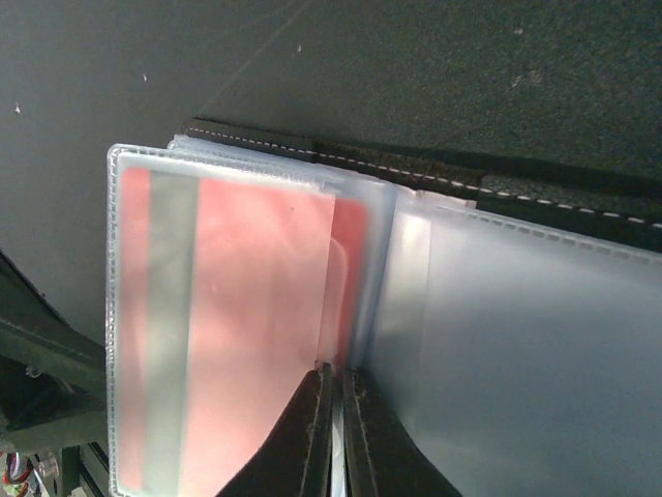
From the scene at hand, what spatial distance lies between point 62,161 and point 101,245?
57 millimetres

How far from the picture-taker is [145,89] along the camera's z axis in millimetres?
146

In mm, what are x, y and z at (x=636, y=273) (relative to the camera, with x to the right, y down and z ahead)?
(45, 4, 58)

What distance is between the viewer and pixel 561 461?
2.66 inches

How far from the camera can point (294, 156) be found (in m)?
0.099

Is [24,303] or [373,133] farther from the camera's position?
[24,303]

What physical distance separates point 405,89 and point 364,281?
40 mm

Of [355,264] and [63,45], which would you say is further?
[63,45]

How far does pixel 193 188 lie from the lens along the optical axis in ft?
0.301

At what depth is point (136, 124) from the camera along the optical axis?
153mm

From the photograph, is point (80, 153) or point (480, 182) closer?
point (480, 182)

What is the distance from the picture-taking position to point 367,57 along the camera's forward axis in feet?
0.284

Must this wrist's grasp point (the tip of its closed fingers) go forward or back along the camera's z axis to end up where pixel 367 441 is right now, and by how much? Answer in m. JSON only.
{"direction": "back", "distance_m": 0.032}

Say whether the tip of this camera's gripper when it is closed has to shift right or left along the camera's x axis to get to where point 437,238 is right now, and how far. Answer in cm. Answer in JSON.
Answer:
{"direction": "right", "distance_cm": 1.8}

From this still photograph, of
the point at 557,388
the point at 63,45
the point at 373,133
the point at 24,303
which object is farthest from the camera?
the point at 63,45

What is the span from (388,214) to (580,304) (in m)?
0.036

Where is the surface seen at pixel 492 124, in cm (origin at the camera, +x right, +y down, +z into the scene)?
(3.0, -2.2, 7.2)

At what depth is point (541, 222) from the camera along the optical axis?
0.066 meters

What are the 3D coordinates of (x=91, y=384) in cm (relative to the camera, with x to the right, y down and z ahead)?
(-6.2, 3.6, 10.6)

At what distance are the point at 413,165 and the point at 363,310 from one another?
31 millimetres

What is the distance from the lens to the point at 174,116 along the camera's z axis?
0.136m

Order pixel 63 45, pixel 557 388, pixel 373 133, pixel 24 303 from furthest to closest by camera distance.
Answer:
pixel 63 45
pixel 24 303
pixel 373 133
pixel 557 388

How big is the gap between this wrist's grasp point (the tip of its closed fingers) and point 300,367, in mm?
11

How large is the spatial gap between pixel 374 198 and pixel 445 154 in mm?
16

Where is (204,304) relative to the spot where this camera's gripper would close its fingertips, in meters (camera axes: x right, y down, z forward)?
(-0.033, -0.020, 0.004)

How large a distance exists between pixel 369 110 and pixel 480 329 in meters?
0.051

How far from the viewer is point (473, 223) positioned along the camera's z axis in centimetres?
7.1
